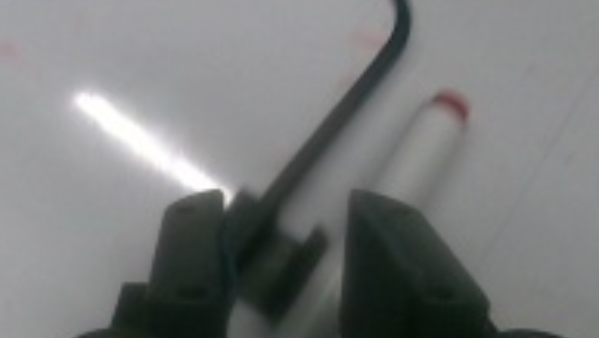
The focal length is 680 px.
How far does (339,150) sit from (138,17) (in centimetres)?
5.2

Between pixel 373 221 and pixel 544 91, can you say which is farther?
pixel 544 91

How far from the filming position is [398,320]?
7.8 cm

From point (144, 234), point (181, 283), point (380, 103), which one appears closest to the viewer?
point (181, 283)

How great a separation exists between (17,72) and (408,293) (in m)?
0.098

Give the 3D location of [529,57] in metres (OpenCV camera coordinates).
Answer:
(0.050, -0.024, 0.156)

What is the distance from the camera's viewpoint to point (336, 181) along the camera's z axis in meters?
0.134

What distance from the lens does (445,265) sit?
0.081m

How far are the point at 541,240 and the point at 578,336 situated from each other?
0.019m

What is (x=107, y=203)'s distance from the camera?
12.3cm

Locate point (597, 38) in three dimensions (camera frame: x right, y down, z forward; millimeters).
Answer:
(66, -29, 161)

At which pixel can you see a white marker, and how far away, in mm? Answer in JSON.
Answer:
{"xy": [398, 175], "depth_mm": 137}

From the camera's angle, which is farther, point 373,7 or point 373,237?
point 373,7

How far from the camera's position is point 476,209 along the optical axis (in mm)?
135

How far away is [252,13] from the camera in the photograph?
150 millimetres

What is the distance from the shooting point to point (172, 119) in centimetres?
13.4

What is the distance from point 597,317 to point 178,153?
3.29 inches

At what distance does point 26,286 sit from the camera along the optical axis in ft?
0.371

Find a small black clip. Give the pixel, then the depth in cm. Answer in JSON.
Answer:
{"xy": [280, 265], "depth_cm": 12.1}
